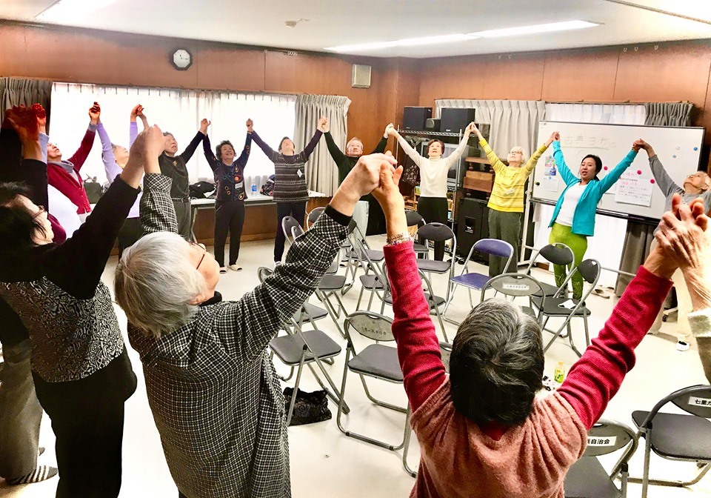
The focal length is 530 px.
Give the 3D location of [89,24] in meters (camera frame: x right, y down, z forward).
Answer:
(-2.82, -2.38, 5.68)

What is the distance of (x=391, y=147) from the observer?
8.60 m

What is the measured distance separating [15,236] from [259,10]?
3.46 metres

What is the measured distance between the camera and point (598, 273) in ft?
13.2

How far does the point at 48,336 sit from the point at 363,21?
4.02 metres

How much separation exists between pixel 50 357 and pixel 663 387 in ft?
12.9

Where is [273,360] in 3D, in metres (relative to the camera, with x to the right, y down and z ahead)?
(-0.62, 0.84, 4.04)

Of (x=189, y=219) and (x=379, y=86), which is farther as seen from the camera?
(x=379, y=86)

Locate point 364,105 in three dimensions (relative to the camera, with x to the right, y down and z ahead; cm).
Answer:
(15, -225, 838)

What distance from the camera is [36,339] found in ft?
5.60

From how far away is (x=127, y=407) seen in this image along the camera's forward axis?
334 cm

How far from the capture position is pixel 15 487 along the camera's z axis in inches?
100

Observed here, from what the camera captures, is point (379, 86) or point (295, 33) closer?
point (295, 33)

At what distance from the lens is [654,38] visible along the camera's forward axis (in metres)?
5.28

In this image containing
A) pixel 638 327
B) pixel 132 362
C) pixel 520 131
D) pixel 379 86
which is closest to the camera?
pixel 638 327

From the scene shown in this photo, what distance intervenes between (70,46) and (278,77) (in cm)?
261

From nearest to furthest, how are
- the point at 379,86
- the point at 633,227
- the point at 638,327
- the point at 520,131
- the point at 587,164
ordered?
the point at 638,327 → the point at 587,164 → the point at 633,227 → the point at 520,131 → the point at 379,86

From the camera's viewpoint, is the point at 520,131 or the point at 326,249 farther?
the point at 520,131

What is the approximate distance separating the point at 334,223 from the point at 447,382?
43 centimetres

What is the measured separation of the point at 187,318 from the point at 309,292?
306 mm

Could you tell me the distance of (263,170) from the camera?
305 inches

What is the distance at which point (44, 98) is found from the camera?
5.86m

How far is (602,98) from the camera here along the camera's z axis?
6141 mm
